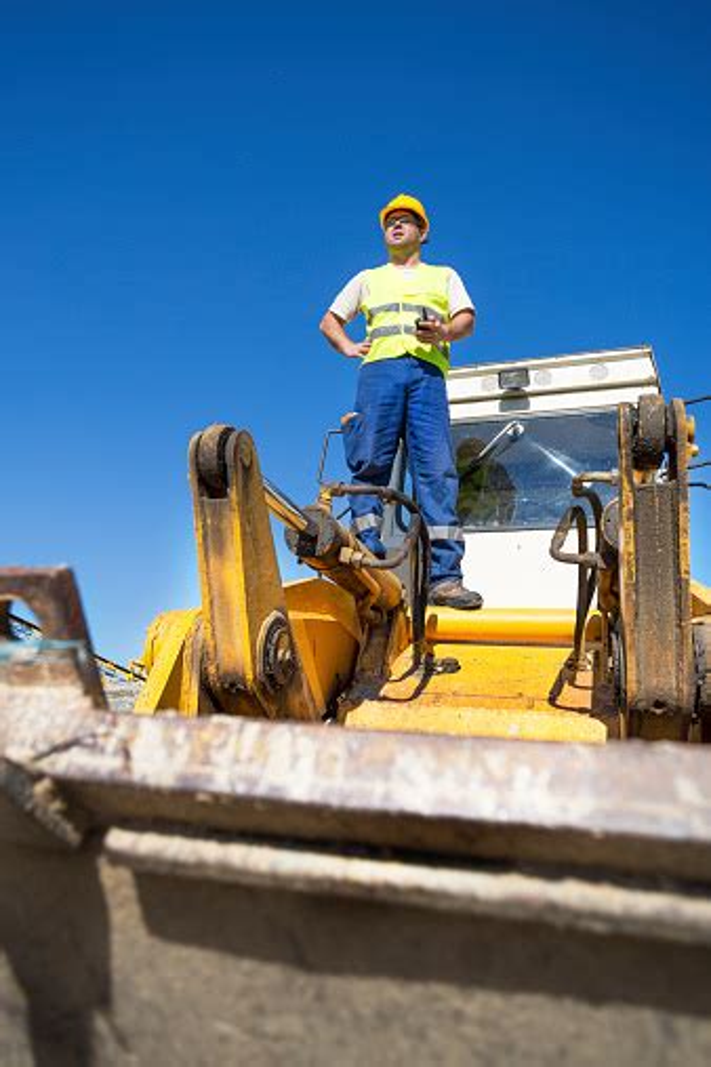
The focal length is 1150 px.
<question>Under 30 ft from the camera, the construction worker at (404, 388)? (yes/no)</question>
<answer>Yes.</answer>
<question>Between the point at (379, 327) and the construction worker at (404, 388), how far is it?</question>
<answer>1.1 ft.</answer>
<question>Estimate how far the point at (526, 438) lies from the blue work pants at (428, 453) in the physical scene.</question>
<answer>5.0 ft.</answer>
<question>distance from camera to the blue work pants at (428, 453)?</question>
<answer>15.8 ft.</answer>
<question>Tell me how far into the scene the point at (249, 908) sits, measured from the camera.</question>
<answer>8.1 ft.</answer>
<question>How distant is the point at (249, 908) from the point at (697, 807)?</question>
<answer>3.2 ft.</answer>
<question>depth from camera for the point at (379, 327)</question>
<answer>16.6 ft.</answer>
<question>Is the point at (526, 438) in front of the point at (697, 807), as seen from the camera? (yes/no)</question>
<answer>No.</answer>
